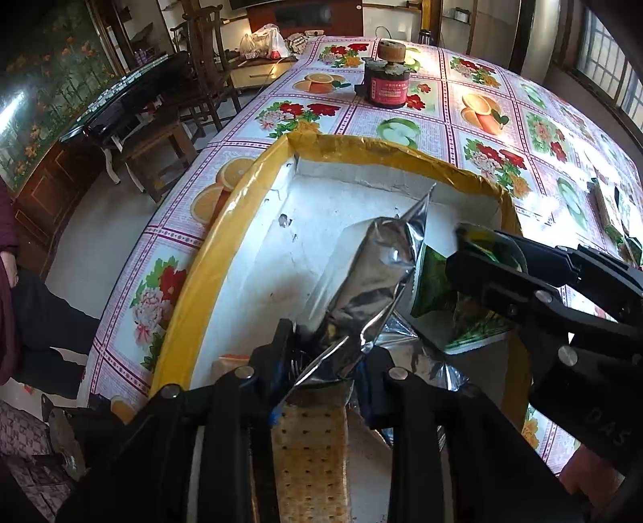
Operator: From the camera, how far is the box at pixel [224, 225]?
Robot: 13.4 centimetres
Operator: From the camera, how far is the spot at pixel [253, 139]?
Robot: 23.4 centimetres
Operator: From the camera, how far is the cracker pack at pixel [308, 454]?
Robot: 8.1 centimetres
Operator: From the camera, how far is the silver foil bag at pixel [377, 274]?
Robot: 7.7 centimetres
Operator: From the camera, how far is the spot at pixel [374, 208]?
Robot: 18.3 centimetres
